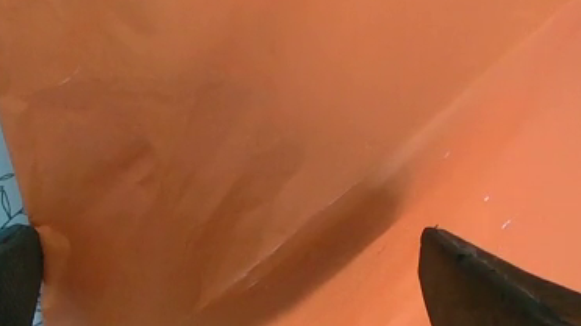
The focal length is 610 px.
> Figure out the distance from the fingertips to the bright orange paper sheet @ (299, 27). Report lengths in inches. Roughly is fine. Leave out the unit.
2
